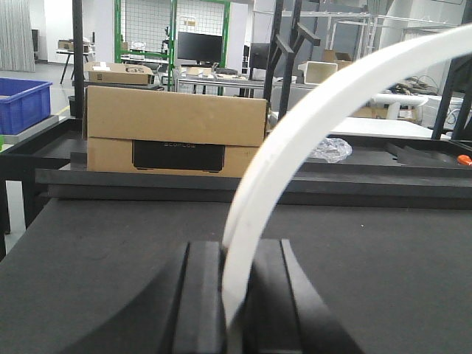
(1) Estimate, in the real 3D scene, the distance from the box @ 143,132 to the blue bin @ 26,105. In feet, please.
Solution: roughly 2.7ft
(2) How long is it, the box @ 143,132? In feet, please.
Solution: roughly 1.5ft
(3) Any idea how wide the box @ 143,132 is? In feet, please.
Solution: roughly 0.7ft
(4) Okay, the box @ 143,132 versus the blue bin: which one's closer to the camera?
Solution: the box
